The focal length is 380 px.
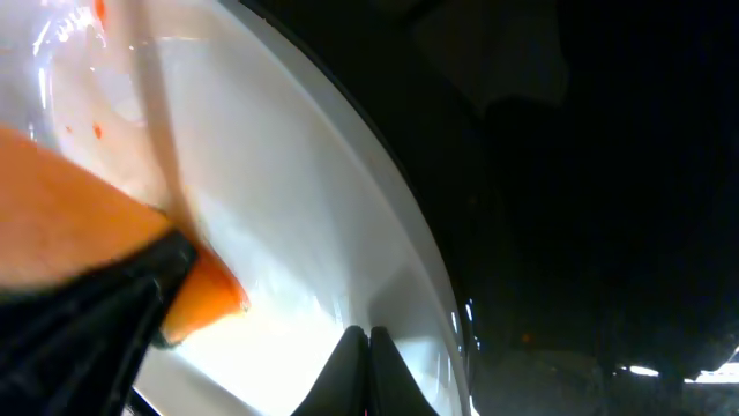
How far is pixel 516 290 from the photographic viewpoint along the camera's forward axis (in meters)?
0.074

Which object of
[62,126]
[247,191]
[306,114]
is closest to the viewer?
[306,114]

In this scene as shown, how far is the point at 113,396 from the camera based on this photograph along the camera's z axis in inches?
4.32

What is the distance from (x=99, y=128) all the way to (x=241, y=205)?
0.065 meters

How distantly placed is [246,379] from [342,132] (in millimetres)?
121

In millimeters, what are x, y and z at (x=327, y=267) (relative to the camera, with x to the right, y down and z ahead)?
(-10, 16, 97)

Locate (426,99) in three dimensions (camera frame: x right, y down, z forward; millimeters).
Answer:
(11, -19, 66)

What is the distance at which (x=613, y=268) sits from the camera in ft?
0.207

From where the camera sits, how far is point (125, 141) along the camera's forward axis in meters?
0.121

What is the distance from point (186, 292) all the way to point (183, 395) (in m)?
0.075

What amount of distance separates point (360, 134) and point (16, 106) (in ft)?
0.508

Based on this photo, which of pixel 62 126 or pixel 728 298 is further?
pixel 62 126

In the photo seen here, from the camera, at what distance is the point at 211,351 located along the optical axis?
0.157 metres

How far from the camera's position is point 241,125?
91 mm

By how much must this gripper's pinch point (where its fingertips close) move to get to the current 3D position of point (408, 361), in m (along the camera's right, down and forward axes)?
(0.011, 0.005, 0.002)

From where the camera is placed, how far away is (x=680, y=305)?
0.198 feet

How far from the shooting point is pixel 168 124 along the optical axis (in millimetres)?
105

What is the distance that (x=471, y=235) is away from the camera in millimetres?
73

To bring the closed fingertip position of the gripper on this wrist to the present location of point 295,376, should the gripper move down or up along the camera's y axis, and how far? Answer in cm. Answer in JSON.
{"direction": "down", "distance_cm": 2.4}

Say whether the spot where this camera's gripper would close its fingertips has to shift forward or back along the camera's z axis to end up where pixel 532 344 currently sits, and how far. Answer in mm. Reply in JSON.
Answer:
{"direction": "back", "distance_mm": 18}

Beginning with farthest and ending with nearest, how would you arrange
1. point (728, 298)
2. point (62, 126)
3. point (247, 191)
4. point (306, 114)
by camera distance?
1. point (62, 126)
2. point (247, 191)
3. point (306, 114)
4. point (728, 298)

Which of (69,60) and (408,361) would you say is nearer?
(408,361)

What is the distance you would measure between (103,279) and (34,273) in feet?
0.051

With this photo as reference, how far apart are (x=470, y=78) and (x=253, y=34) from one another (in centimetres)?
4.6

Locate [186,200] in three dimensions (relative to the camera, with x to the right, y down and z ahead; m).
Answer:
(-0.056, -0.002, 0.117)

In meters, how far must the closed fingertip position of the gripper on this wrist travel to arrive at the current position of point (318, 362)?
0.032

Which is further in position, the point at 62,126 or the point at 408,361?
the point at 62,126
